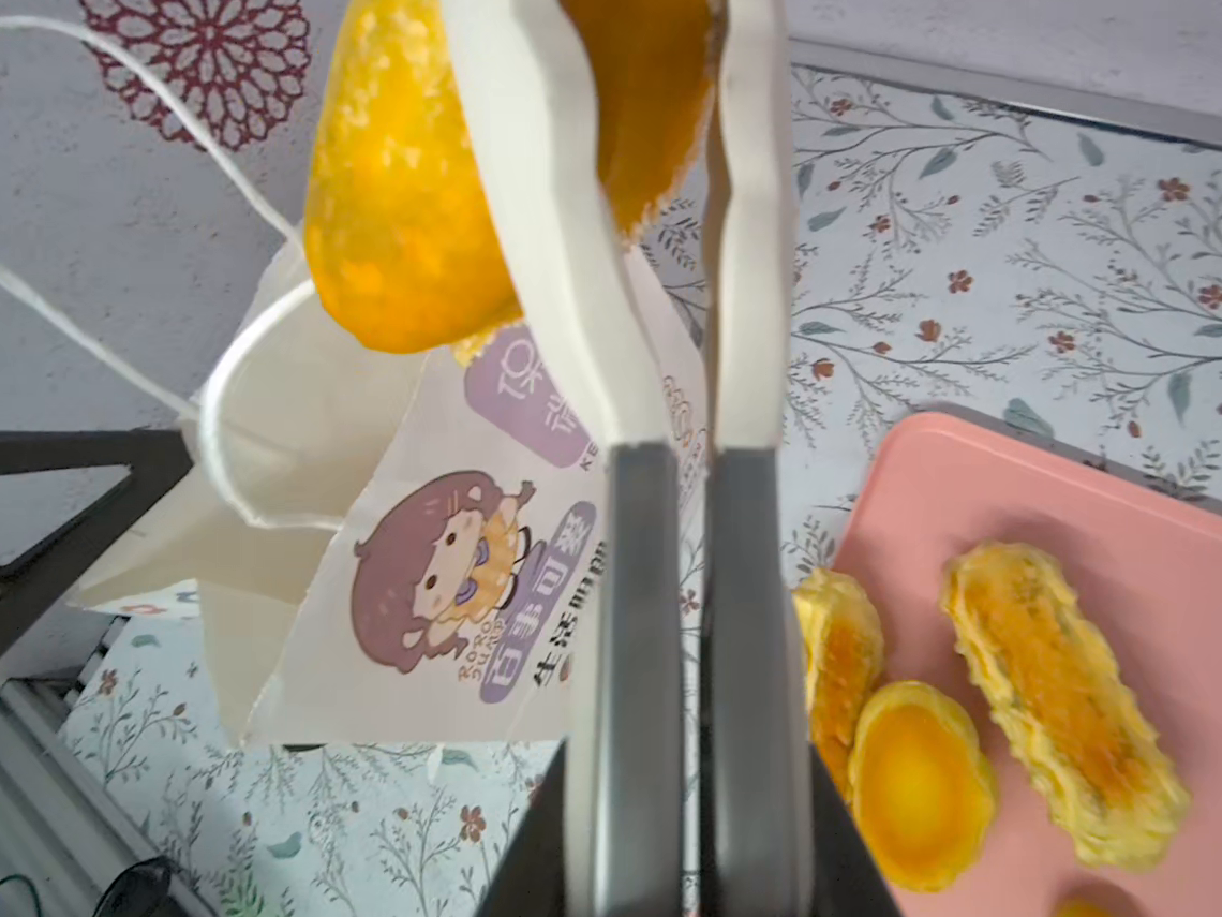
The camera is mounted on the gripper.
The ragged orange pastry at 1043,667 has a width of 5.9 centimeters.
